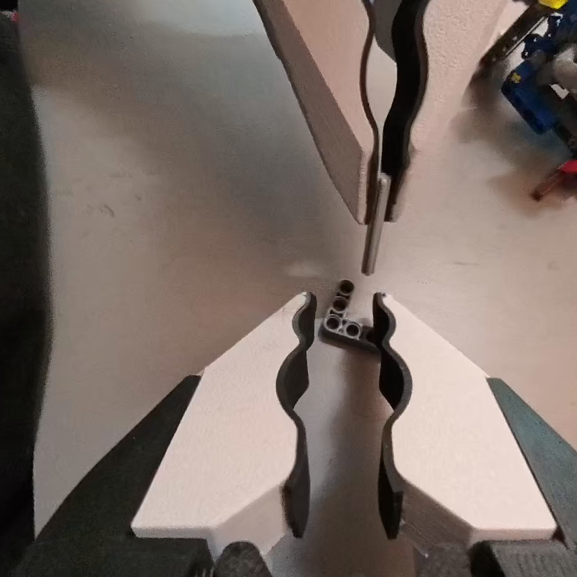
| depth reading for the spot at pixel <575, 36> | 16.7 cm. |
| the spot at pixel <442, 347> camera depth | 9.8 cm. |
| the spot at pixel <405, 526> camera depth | 6.7 cm. |
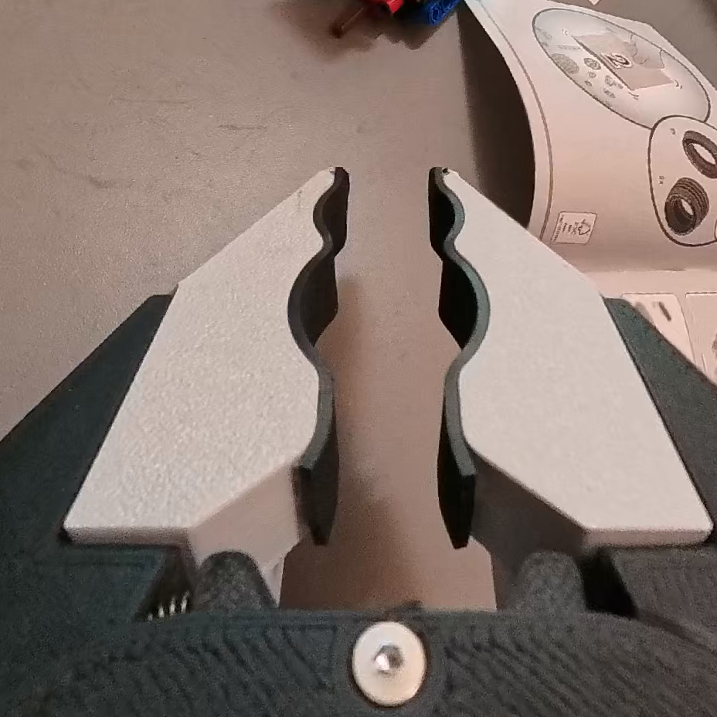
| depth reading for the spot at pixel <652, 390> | 7.9 cm. |
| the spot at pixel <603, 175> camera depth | 19.1 cm. |
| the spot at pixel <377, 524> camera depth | 17.2 cm. |
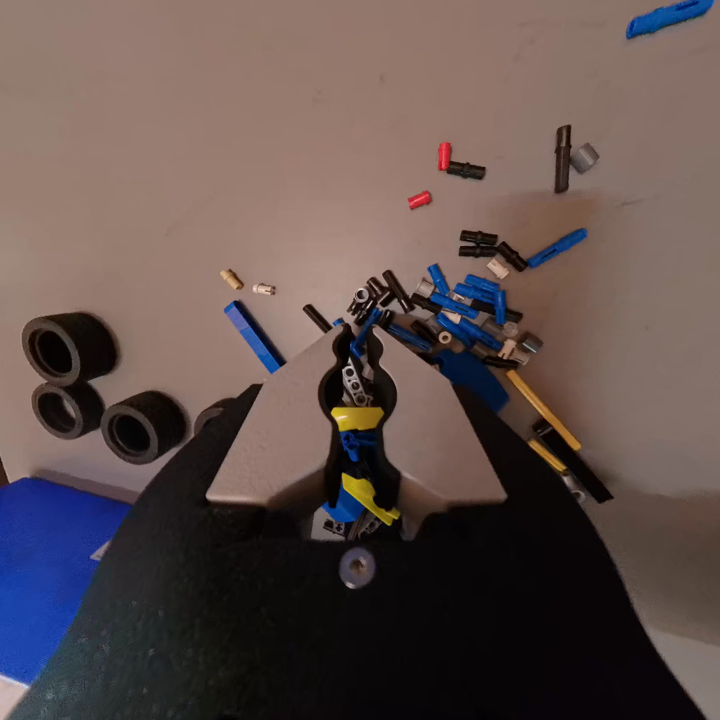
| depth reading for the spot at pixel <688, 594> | 17.1 cm. |
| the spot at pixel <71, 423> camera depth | 21.8 cm. |
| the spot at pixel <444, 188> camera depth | 14.0 cm. |
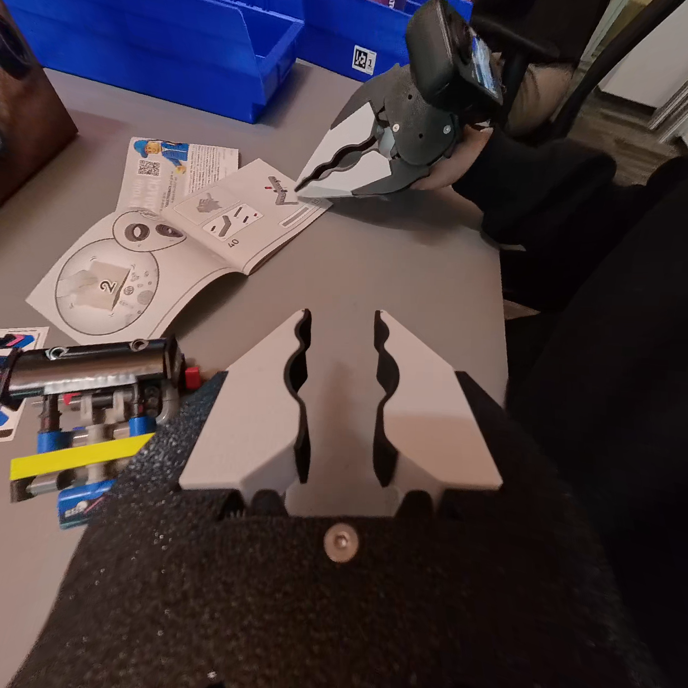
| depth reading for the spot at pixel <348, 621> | 4.1 cm. |
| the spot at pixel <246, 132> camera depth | 35.4 cm. |
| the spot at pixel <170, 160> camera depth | 29.6 cm. |
